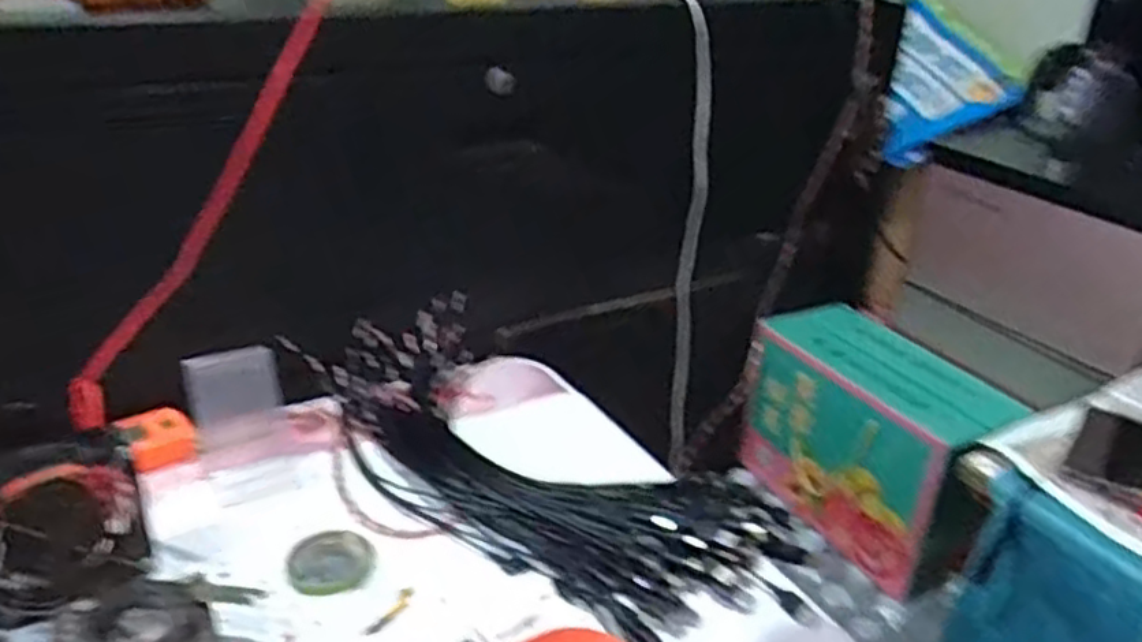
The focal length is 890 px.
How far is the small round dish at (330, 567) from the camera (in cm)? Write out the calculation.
Endpoints: (284, 563), (375, 563)
Physical size: about 7.2 cm
Apparent size = 375 - 284 = 91 px
Depth = focal length * physical size / apparent size = 890 * 7.2 / 91 = 70.4 cm
